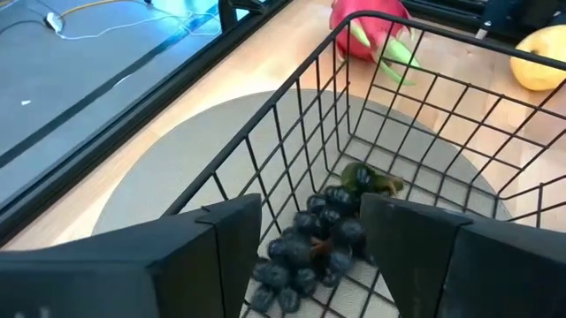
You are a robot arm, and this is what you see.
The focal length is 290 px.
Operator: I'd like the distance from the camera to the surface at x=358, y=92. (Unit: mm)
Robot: 401 mm
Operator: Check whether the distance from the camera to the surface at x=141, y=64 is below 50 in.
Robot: no
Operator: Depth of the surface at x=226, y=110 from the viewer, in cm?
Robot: 36.8 cm
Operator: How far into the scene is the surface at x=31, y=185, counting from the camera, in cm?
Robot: 27.1 cm
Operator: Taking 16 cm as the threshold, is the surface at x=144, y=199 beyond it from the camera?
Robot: yes
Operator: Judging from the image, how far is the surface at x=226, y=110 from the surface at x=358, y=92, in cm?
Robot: 18.4 cm
